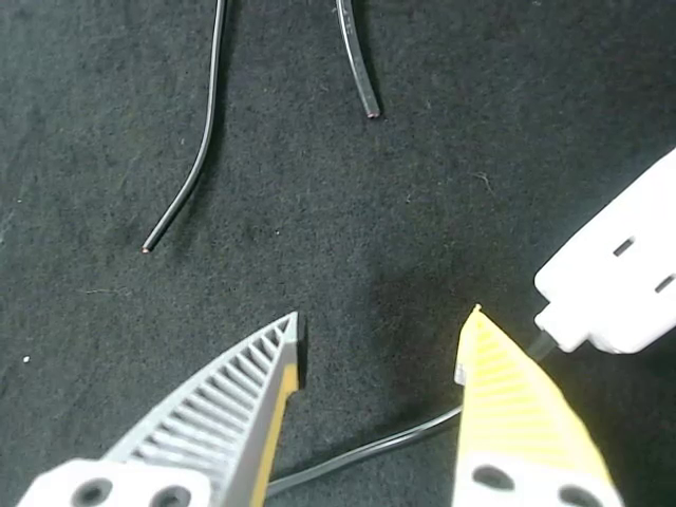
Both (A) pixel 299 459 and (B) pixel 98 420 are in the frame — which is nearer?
(A) pixel 299 459

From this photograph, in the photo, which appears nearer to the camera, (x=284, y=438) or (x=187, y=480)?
(x=187, y=480)

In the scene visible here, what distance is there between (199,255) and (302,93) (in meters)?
0.068

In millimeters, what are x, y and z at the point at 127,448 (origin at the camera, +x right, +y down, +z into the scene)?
(-34, 35, 83)

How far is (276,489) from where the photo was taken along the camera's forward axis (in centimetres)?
15.3

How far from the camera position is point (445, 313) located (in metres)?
0.147

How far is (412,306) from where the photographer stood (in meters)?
0.150

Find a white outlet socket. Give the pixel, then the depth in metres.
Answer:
(618,265), 0.119 metres

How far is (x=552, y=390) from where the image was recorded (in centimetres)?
9.5

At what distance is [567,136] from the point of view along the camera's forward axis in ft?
0.473

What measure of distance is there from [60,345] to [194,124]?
9.8 cm

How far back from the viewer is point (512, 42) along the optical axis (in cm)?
15.2

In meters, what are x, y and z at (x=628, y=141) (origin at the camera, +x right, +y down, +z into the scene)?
(0.087, -0.031, 0.140)

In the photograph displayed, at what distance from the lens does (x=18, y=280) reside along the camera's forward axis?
19.2cm

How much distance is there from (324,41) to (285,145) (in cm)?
3.9

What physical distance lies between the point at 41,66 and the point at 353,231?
6.13 inches

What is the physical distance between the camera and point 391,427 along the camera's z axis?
147 mm
